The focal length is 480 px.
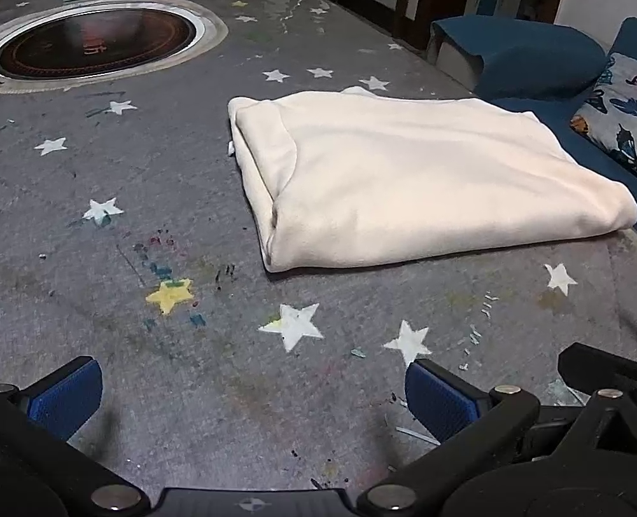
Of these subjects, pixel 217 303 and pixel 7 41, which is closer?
pixel 217 303

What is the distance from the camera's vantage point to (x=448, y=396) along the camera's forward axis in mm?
116

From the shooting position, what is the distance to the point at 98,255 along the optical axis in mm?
225

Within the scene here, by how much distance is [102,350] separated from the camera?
0.616 feet

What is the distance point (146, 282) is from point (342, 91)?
0.263m

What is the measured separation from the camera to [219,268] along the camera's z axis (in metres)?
0.233

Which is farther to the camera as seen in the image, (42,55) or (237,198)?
(42,55)

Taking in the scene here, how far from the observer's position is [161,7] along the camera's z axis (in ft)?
1.774

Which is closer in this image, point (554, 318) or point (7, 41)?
point (554, 318)

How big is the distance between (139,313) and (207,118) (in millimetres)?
184

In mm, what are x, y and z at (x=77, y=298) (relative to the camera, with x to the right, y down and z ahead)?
(-114, 20, 204)

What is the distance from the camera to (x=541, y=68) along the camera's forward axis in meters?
1.202

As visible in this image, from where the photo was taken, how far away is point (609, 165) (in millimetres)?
1094

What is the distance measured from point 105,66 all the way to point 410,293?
0.360m

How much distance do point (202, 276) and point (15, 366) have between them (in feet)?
0.329

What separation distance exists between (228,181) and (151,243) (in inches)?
2.71

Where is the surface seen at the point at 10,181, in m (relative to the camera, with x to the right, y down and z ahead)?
(-0.197, -0.050, 0.256)

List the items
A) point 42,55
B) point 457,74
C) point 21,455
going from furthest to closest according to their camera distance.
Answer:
point 457,74 > point 42,55 > point 21,455

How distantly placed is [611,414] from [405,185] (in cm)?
19.6

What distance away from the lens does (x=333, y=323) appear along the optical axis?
22.1 cm

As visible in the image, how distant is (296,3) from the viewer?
0.595m

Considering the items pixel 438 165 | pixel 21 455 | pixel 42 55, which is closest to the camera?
pixel 21 455

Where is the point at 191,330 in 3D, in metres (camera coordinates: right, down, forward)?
(-0.056, 0.033, 0.204)
